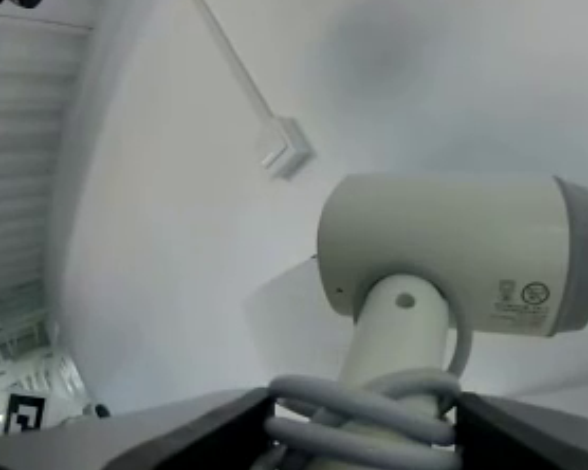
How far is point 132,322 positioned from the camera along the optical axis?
4.512 ft

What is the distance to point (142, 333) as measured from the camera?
1.311m

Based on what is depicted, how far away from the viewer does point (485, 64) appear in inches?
14.73

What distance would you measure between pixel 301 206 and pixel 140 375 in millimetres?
1346

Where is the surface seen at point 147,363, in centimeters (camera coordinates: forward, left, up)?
(136.5, 66.4, -55.3)

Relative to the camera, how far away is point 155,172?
3.281ft

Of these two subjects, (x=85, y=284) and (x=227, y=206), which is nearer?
(x=227, y=206)

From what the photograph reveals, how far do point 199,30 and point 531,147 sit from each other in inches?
32.47

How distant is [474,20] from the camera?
37.0cm

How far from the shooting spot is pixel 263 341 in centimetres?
45.9

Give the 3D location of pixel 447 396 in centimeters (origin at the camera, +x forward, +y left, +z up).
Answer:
(8.0, -4.2, -4.8)

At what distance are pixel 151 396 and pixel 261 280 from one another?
1.144 m

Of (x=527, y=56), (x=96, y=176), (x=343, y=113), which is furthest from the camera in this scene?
(x=96, y=176)

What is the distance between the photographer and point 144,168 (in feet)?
3.426

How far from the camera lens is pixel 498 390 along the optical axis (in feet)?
1.396

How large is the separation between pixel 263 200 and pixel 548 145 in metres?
0.543

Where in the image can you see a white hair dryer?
(460, 252)

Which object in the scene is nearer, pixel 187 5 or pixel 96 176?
pixel 187 5
